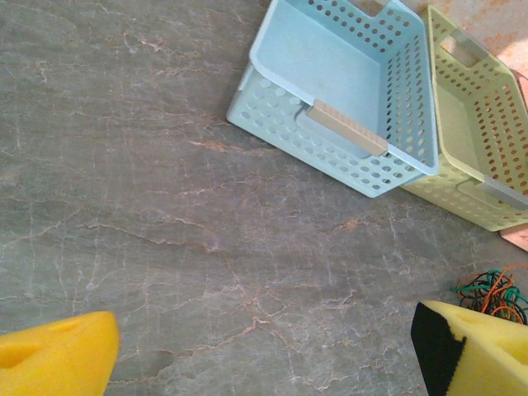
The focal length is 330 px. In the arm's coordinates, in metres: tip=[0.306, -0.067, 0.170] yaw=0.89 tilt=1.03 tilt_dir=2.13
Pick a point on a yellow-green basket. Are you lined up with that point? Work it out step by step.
Yellow-green basket: pixel (481, 181)
Spot straight below the gripper: (156, 350)
Error right in the picture ≈ 0.302 m
Error up in the picture ≈ 0.167 m
Picture right, in the arm's axes = (cos(yaw), sin(yaw)) = (cos(0.89), sin(0.89)) = (0.629, 0.777)
Picture up, in the arm's axes = (-sin(yaw), cos(yaw)) = (-0.777, 0.629)
Move = error right * picture right + error up * picture up = 0.302 * (0.629, 0.777) + 0.167 * (-0.777, 0.629) = (0.060, 0.340) m
Target = tip + move = (0.306, -0.067) + (0.060, 0.340) = (0.366, 0.273) m
Distance to move = sqrt(0.060^2 + 0.340^2) = 0.345 m
Lined up (within 0.02 m)? 0.345 >= 0.02, so no
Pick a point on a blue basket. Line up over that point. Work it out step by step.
Blue basket: pixel (334, 91)
Spot straight below the gripper: (156, 350)
Error right in the picture ≈ 0.183 m
Error up in the picture ≈ 0.316 m
Picture right, in the arm's axes = (cos(yaw), sin(yaw)) = (cos(0.89), sin(0.89)) = (0.629, 0.777)
Picture up, in the arm's axes = (-sin(yaw), cos(yaw)) = (-0.777, 0.629)
Move = error right * picture right + error up * picture up = 0.183 * (0.629, 0.777) + 0.316 * (-0.777, 0.629) = (-0.130, 0.341) m
Target = tip + move = (0.306, -0.067) + (-0.130, 0.341) = (0.176, 0.274) m
Distance to move = sqrt((-0.130)^2 + 0.341^2) = 0.365 m
Lined up before moving (within 0.02 m)? 0.365 >= 0.02, so no
